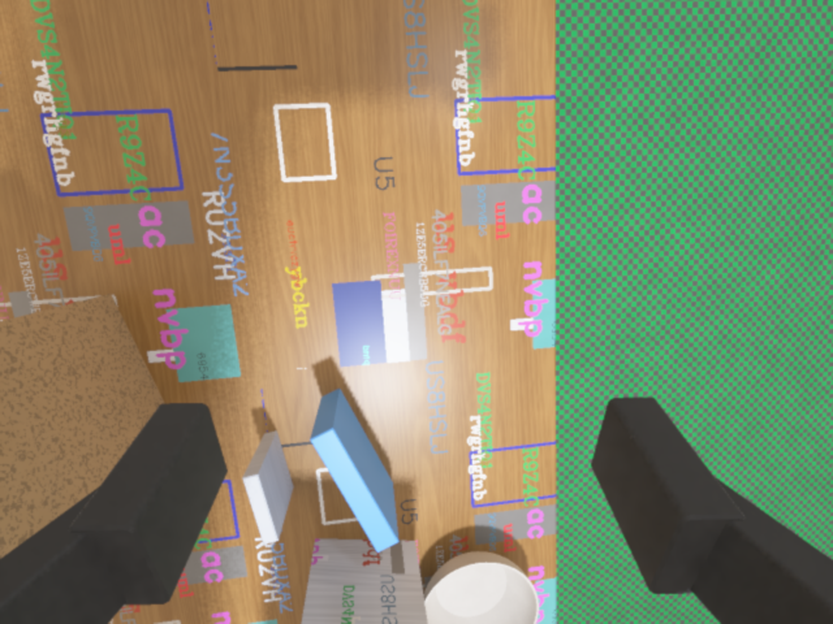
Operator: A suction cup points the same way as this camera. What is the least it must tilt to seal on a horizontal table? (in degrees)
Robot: ~13 degrees
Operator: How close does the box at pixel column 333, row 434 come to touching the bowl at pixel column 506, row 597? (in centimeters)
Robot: ~7.4cm
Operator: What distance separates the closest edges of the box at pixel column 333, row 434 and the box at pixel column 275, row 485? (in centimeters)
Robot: ~4.3cm
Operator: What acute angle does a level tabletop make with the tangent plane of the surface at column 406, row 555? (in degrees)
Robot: ~90 degrees
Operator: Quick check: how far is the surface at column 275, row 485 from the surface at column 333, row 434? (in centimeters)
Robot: ~7.7cm
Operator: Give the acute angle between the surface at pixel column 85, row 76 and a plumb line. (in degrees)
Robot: ~90 degrees
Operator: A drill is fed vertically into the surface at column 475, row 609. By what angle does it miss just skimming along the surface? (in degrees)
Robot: ~89 degrees
